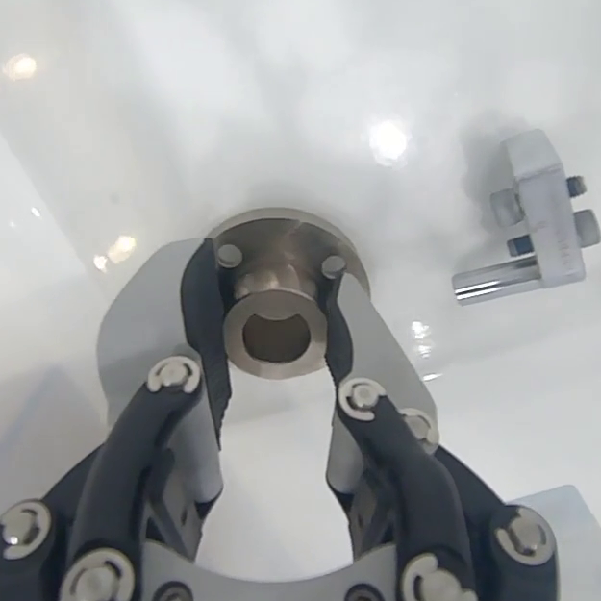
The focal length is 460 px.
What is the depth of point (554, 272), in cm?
12.5
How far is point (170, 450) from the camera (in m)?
0.087
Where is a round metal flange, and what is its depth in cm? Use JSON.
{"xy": [277, 257], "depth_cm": 12.9}
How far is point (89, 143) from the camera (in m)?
0.126
